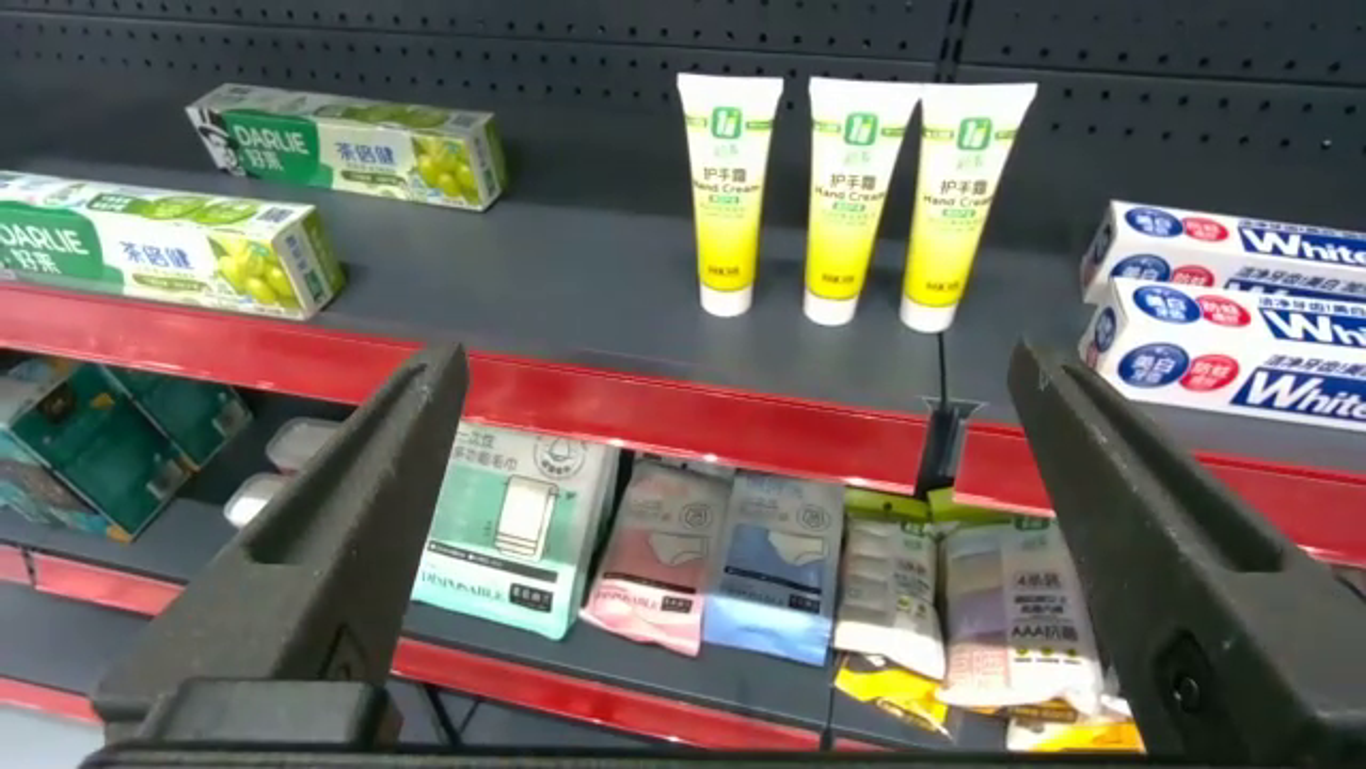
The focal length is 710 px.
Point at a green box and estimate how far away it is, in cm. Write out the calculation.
Location: (415, 152)
Edges: (343, 188), (353, 99)
Span in pixels = sqrt((353 - 343)^2 + (188 - 99)^2) = 90 px
Real span ≈ 5.9 cm
Depth = focal length * real span / span in pixels = 710 * 5.9 / 90 = 46.5 cm
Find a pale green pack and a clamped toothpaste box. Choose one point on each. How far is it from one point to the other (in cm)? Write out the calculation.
Pale green pack: at (216, 253), depth ≈ 36.8 cm
Clamped toothpaste box: at (1198, 349), depth ≈ 29.5 cm
Difference in the image plane ≈ 46.2 cm
Depth difference = 36.8 - 29.5 = 7.3 cm
Distance = sqrt(difference in the image plane^2 + depth difference^2) = sqrt(46.2^2 + 7.3^2) = 46.8 cm
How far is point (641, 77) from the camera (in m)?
0.55
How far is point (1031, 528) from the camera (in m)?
0.67
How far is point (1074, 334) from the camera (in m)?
0.36
